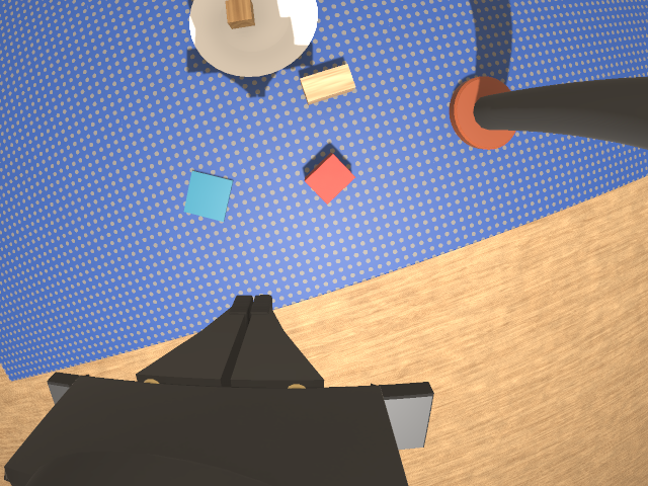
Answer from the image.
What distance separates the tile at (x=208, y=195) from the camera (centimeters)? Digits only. 46.2
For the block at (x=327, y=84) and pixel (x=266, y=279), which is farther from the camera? pixel (x=266, y=279)
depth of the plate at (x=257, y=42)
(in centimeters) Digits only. 41.8
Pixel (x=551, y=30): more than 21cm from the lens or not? yes
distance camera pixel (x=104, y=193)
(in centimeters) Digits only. 45.8
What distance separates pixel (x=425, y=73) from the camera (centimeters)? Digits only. 43.9
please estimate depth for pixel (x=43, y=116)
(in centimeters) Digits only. 42.6
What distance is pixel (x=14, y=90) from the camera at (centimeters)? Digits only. 41.2
